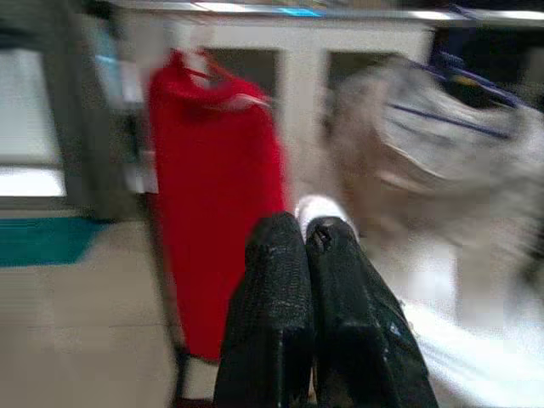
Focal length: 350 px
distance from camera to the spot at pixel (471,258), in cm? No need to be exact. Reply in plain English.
From the viewpoint of this photo, the spot at pixel (471,258) is 62 centimetres away.

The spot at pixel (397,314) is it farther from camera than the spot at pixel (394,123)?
No

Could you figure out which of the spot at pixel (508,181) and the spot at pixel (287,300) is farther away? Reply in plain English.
Of the spot at pixel (508,181) and the spot at pixel (287,300), the more distant from the viewpoint is the spot at pixel (508,181).

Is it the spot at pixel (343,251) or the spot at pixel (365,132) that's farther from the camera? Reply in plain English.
Between the spot at pixel (343,251) and the spot at pixel (365,132), the greater distance from the camera belongs to the spot at pixel (365,132).

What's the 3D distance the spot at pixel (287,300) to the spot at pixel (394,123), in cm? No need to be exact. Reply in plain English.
The estimated distance from the spot at pixel (394,123) to the spot at pixel (287,300) is 66 centimetres.

